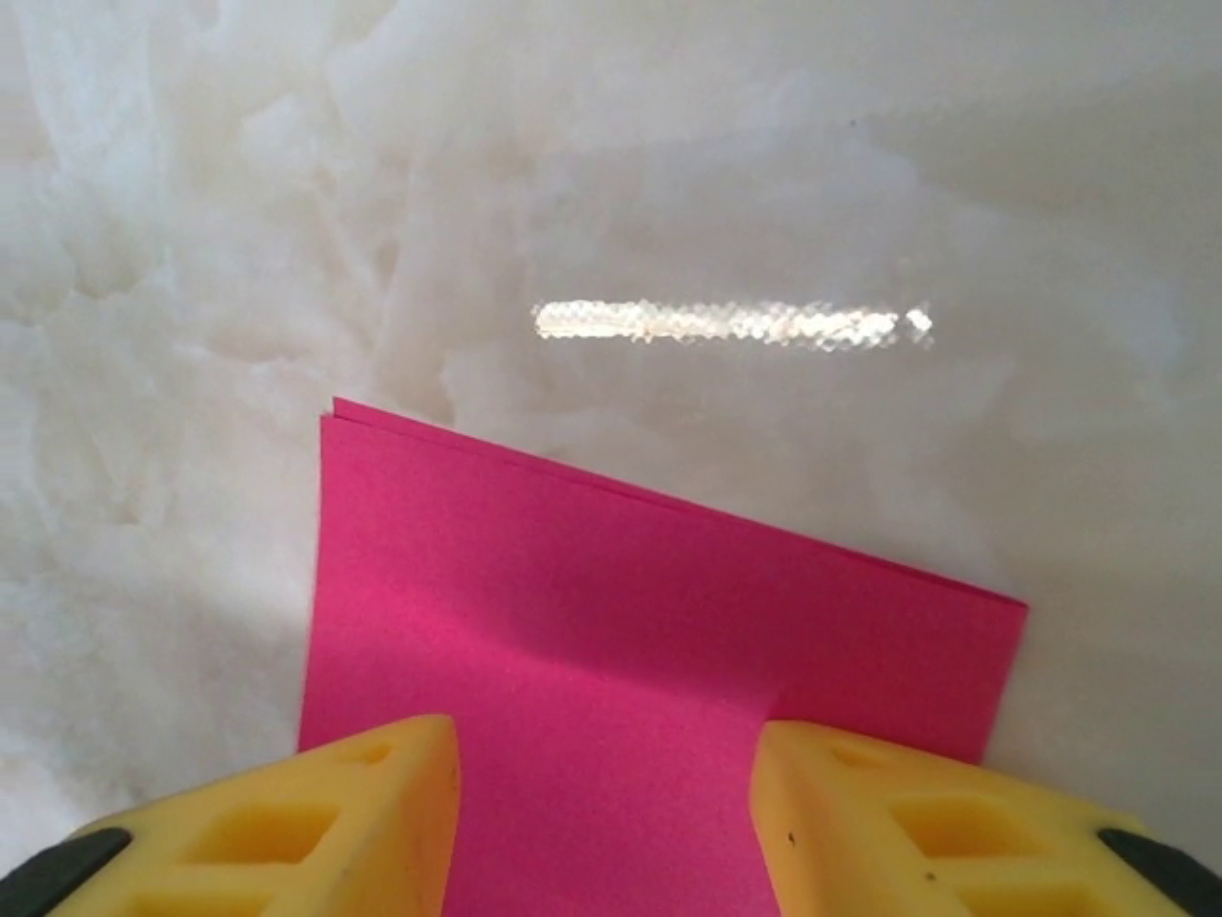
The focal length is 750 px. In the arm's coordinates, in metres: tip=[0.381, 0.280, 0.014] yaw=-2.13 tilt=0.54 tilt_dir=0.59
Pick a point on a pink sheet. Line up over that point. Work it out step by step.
Pink sheet: pixel (608, 631)
Where the gripper would land: (637, 727)
Offset right in the picture ≈ -0.004 m
Offset up in the picture ≈ 0.014 m
Picture right, in the arm's axes = (cos(yaw), sin(yaw)) = (cos(-2.13), sin(-2.13)) = (-0.531, -0.848)
Picture up, in the arm's axes = (-sin(yaw), cos(yaw)) = (0.848, -0.531)
Move = offset right × picture right + offset up × picture up = -0.004 × (-0.531, -0.848) + 0.014 × (0.848, -0.531) = (0.014, -0.004) m
Target = tip + move = (0.381, 0.280) + (0.014, -0.004) = (0.395, 0.276) m
Length of the move = √(0.014² + (-0.004)²) = 0.015 m
Already lined up (within 0.02 m)? 0.015 < 0.02, so yes
